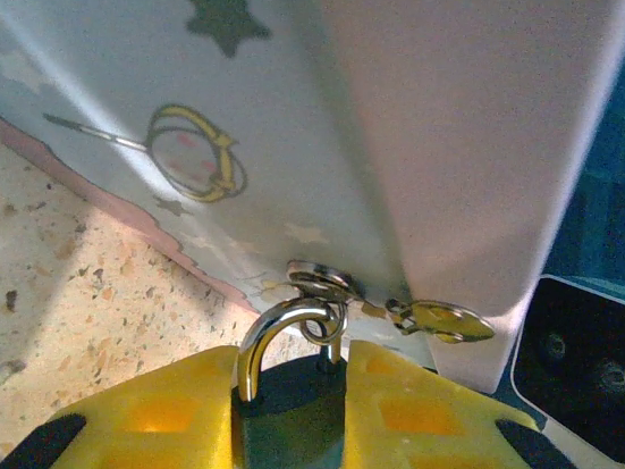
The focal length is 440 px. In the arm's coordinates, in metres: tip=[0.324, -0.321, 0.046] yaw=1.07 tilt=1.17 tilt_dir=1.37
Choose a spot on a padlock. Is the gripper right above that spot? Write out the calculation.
Padlock: at (287, 417)
Spot straight below the gripper: (287, 369)
Gap right in the picture ≈ -0.012 m
Gap up in the picture ≈ -0.002 m
Picture right, in the arm's axes = (cos(yaw), sin(yaw)) = (cos(1.07), sin(1.07)) = (0.480, 0.877)
Picture up, in the arm's axes = (-sin(yaw), cos(yaw)) = (-0.877, 0.480)
Move = gap right × picture right + gap up × picture up = -0.012 × (0.480, 0.877) + (-0.002) × (-0.877, 0.480) = (-0.004, -0.011) m
Goal = tip + move = (0.324, -0.321) + (-0.004, -0.011) = (0.320, -0.332) m
Length of the move = √((-0.004)² + (-0.011)²) = 0.012 m
Lined up (within 0.02 m)? 0.012 < 0.02, so yes
